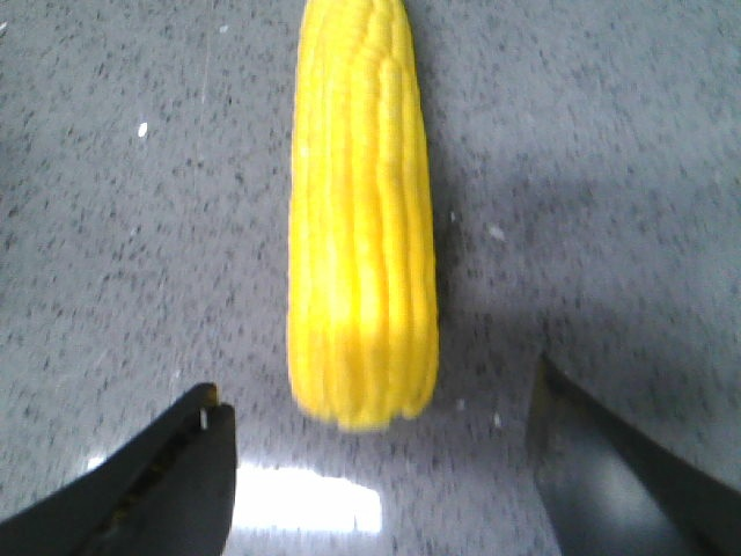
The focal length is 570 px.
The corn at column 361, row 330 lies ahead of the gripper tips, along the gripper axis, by 6 cm.
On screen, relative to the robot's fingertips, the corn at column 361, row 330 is higher.
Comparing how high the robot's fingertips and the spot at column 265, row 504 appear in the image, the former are higher.
